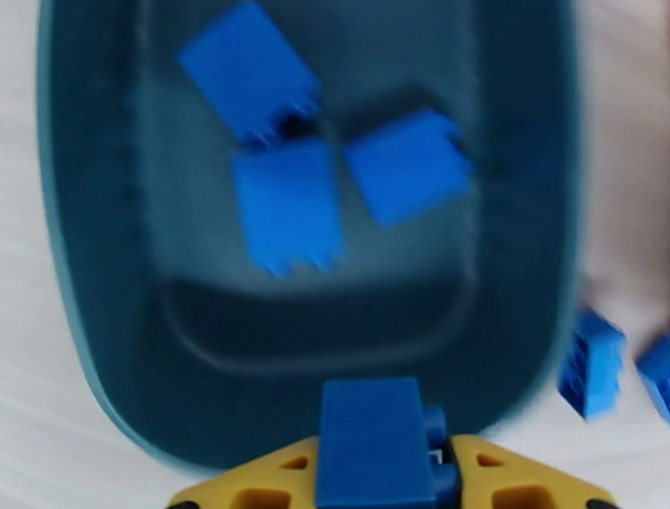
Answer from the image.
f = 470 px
What's the depth to the blue lego near (373,460)? Maybe 7.1 cm.
How far off is the surface at (553,12) from whoever took this picture? Close to 12.2 cm.
how far away is the blue lego near (373,460) from the dark teal container near (82,275) approx 11.0 cm
